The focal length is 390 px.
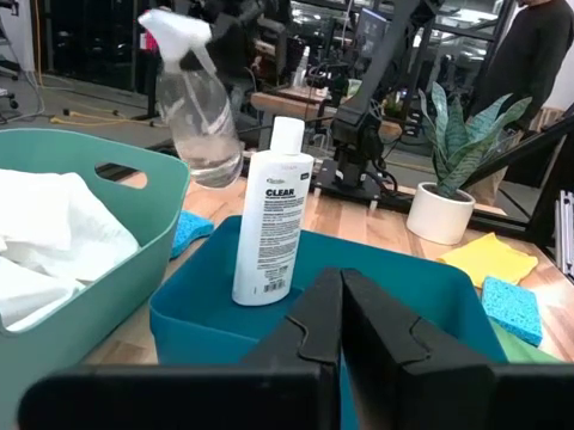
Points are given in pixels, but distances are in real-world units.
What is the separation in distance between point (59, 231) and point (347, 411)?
0.245 meters

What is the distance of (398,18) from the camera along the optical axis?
0.656 metres

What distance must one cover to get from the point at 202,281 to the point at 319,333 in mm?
309

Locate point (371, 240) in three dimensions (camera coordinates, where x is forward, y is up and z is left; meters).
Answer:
(0.587, -0.039, -0.129)

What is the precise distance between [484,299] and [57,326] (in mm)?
427

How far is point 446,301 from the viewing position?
39.4 centimetres

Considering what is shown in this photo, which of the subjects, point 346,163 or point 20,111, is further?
point 20,111

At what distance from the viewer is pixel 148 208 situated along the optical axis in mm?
400

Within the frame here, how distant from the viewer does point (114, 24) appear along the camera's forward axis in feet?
14.608

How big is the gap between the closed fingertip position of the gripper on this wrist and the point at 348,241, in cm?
30.6

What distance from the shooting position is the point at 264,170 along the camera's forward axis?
331mm

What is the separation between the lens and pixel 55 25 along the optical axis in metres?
4.448

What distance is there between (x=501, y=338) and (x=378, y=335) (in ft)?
1.320

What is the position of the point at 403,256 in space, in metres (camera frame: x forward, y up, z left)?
(0.399, -0.043, -0.122)

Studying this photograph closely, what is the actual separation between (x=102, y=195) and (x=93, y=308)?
172 millimetres

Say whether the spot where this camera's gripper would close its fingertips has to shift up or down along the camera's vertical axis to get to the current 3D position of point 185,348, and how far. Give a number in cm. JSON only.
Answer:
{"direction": "down", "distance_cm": 6.9}

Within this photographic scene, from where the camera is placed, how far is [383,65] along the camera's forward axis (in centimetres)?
66.9

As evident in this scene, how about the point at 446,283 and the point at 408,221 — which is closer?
the point at 446,283

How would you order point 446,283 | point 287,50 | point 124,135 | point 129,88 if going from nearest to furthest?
point 446,283 < point 287,50 < point 124,135 < point 129,88

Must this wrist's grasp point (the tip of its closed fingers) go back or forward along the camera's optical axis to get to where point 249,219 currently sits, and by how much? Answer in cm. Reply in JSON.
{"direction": "forward", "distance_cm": 24.3}

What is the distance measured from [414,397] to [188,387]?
33 millimetres

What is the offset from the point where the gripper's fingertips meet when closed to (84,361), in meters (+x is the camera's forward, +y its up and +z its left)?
(0.186, -0.089, 0.167)

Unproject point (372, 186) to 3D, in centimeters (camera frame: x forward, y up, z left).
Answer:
(76.0, 5.5, -17.0)

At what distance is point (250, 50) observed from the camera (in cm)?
45.3

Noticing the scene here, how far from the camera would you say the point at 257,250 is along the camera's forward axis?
0.361 metres

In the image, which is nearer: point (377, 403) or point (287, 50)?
point (377, 403)

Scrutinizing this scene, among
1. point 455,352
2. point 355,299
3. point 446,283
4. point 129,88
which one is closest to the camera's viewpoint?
point 455,352
